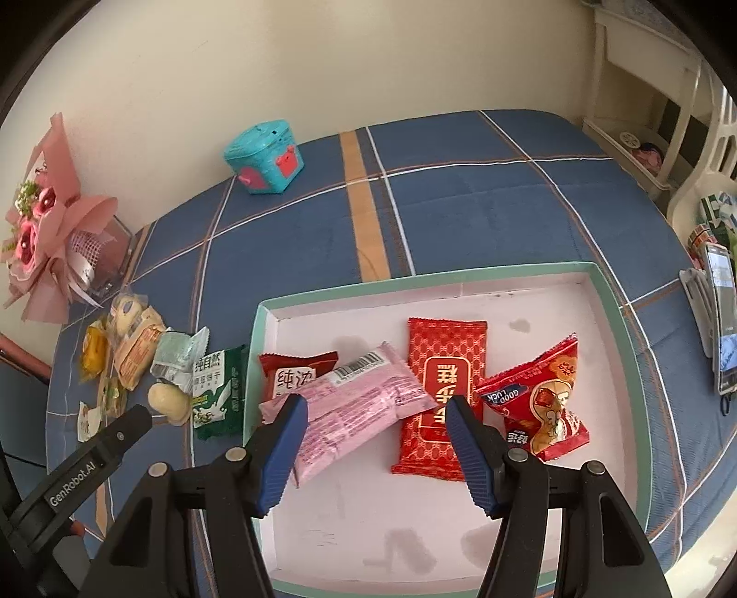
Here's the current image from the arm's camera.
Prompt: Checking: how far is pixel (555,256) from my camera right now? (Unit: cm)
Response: 22.4cm

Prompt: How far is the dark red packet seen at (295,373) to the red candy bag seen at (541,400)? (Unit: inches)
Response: 6.4in

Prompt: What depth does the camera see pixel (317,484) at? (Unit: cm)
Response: 18.3cm

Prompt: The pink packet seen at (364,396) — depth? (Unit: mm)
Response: 163mm

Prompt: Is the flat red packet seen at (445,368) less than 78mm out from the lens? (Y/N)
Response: N

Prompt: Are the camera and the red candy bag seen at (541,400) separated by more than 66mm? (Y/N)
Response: Y

